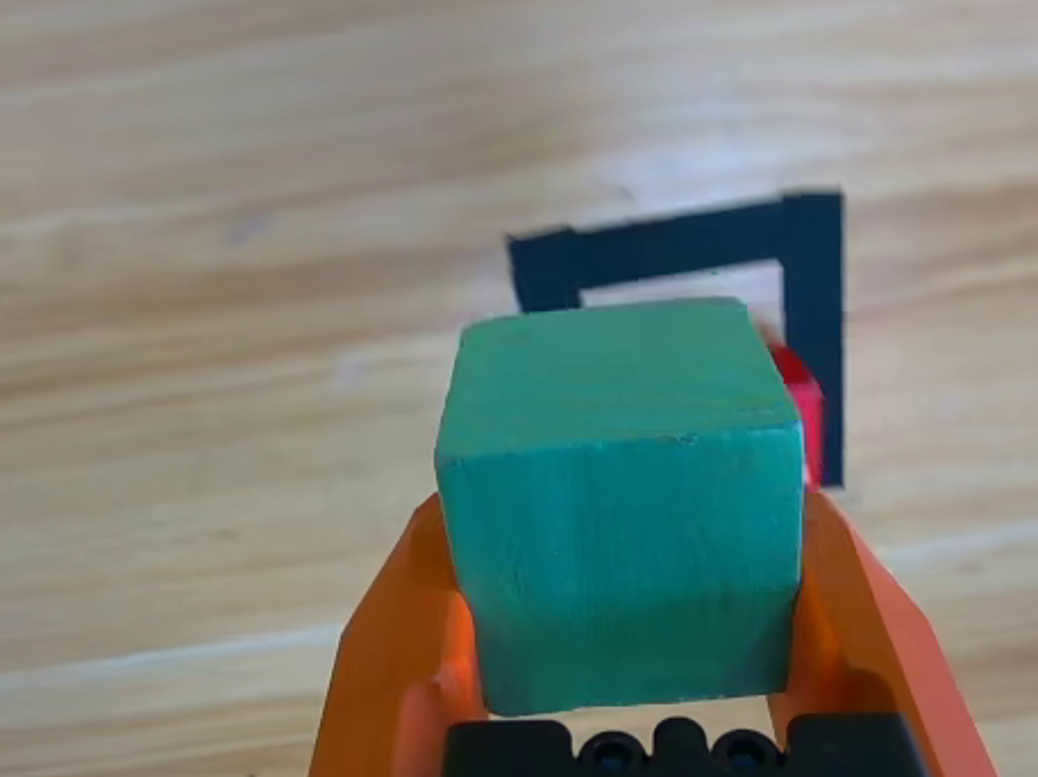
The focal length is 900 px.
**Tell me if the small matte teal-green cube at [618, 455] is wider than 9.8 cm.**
No.

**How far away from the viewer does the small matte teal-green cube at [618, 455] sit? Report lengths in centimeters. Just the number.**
10.3

